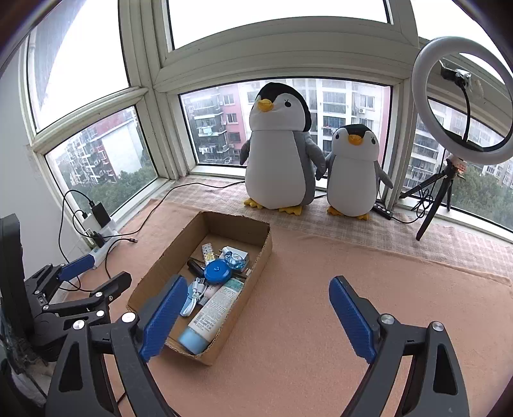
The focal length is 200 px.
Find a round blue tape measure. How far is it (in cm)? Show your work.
Position in the image: (218, 272)
Endpoints: (207, 281), (226, 264)
Apparent size = √((226 − 207)² + (281 − 264)²) = 25 px
True size ≈ 4.3 cm
Distance = focal length × true size ÷ apparent size = 200 × 4.3 ÷ 25 = 34.4 cm
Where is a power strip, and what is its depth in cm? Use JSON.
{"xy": [382, 210], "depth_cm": 43.2}
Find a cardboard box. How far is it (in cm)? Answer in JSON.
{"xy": [239, 232], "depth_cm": 40.6}
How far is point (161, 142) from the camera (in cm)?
59.7
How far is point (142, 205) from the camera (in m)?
0.590
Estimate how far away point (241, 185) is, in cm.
60.7
